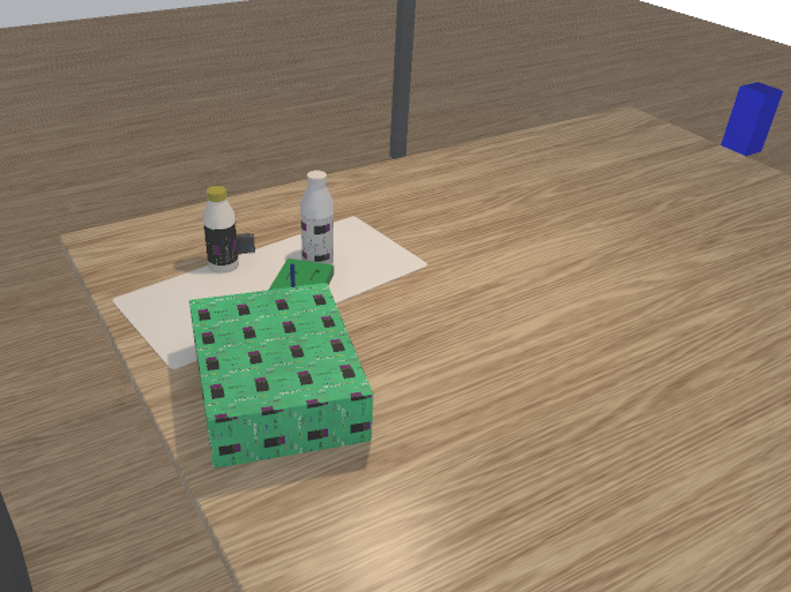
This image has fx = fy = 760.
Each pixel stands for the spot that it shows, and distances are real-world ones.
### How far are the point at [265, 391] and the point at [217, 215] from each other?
About 39.5 cm.

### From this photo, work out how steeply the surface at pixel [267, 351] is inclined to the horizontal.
About 0 deg.

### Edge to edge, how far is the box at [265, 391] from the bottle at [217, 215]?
About 17.9 cm.

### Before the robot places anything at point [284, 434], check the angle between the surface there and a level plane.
About 90 deg.

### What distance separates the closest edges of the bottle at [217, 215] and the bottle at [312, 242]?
About 10.4 cm.

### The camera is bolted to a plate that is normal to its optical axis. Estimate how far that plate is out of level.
About 56 deg.

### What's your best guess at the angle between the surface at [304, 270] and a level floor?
About 0 deg.

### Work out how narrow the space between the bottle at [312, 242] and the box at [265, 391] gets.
About 15.9 cm.

